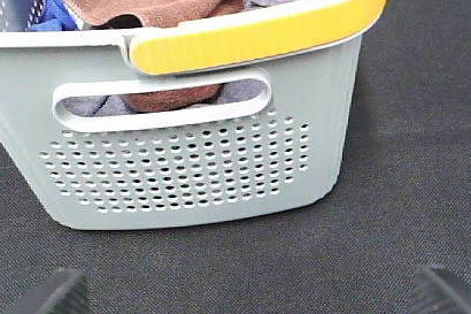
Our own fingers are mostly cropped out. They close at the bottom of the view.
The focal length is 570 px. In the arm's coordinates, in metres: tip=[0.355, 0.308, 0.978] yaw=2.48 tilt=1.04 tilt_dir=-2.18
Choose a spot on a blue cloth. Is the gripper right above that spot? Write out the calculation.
Blue cloth: pixel (55, 12)
Where the gripper would land: below the picture
Offset right in the picture: about -0.175 m
Offset up in the picture: about 0.355 m
Picture right, in the arm's axes = (cos(yaw), sin(yaw)) = (cos(2.48), sin(2.48)) = (-0.789, 0.614)
Picture up, in the arm's axes = (-sin(yaw), cos(yaw)) = (-0.614, -0.789)
Move = offset right * picture right + offset up * picture up = -0.175 * (-0.789, 0.614) + 0.355 * (-0.614, -0.789) = (-0.080, -0.388) m
Goal = tip + move = (0.355, 0.308) + (-0.080, -0.388) = (0.275, -0.080) m
Distance to move = sqrt((-0.080)^2 + (-0.388)^2) = 0.396 m
Lined up (within 0.02 m)? 0.396 >= 0.02, so no
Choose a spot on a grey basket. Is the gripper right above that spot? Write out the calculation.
Grey basket: pixel (193, 155)
Where the gripper would land: below the picture
Offset right in the picture: about -0.043 m
Offset up in the picture: about 0.176 m
Picture right, in the arm's axes = (cos(yaw), sin(yaw)) = (cos(2.48), sin(2.48)) = (-0.789, 0.614)
Picture up, in the arm's axes = (-sin(yaw), cos(yaw)) = (-0.614, -0.789)
Move = offset right * picture right + offset up * picture up = -0.043 * (-0.789, 0.614) + 0.176 * (-0.614, -0.789) = (-0.074, -0.165) m
Goal = tip + move = (0.355, 0.308) + (-0.074, -0.165) = (0.281, 0.143) m
Distance to move = sqrt((-0.074)^2 + (-0.165)^2) = 0.181 m
Lined up (within 0.02 m)? 0.181 >= 0.02, so no
